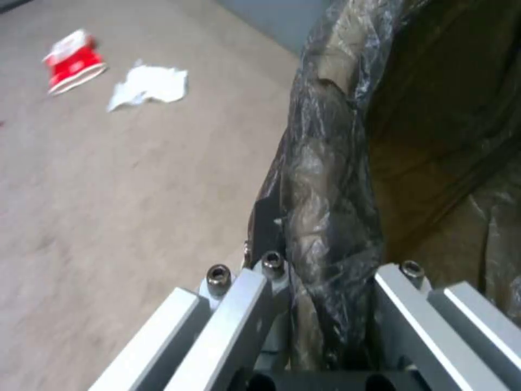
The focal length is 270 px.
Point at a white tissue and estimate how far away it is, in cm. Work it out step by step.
Position in the image: (158, 83)
Edges: (114, 87), (187, 76)
Size in the image = sqrt((187 - 114)^2 + (87 - 76)^2) = 74 px
Physical size: about 21.4 cm
Depth = focal length * physical size / size in the image = 270 * 21.4 / 74 = 78.1 cm
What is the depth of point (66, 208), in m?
0.557
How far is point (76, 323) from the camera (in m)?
0.429
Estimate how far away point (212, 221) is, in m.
0.500
